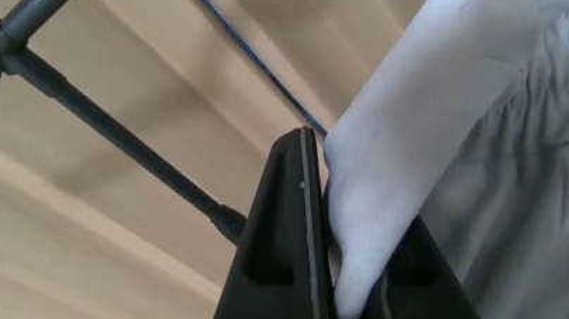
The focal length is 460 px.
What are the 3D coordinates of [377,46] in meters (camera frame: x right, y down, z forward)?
(0.146, -0.178, 0.717)

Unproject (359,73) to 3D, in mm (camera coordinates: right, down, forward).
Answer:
(120, -140, 738)

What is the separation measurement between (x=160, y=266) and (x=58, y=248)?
0.195 m

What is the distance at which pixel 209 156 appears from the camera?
0.780 metres

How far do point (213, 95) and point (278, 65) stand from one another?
0.374 feet

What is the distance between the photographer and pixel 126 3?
2.013 feet

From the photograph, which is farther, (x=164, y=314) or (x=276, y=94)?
(x=164, y=314)

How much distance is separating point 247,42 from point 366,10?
18.4cm

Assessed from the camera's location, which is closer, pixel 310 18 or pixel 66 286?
pixel 310 18

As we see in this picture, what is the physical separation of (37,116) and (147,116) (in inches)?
6.13

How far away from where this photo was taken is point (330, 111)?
2.540 ft

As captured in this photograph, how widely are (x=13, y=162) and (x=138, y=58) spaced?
267 mm

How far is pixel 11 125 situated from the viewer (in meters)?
0.659

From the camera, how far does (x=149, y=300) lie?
95.4 cm

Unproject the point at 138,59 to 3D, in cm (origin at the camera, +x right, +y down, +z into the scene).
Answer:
(-21.2, -14.4, 65.4)

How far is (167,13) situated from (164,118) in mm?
163

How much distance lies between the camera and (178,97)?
701 mm

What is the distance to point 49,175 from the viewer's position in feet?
2.393

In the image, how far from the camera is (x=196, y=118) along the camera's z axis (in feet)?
2.389

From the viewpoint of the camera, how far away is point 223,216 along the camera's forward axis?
48.4 centimetres
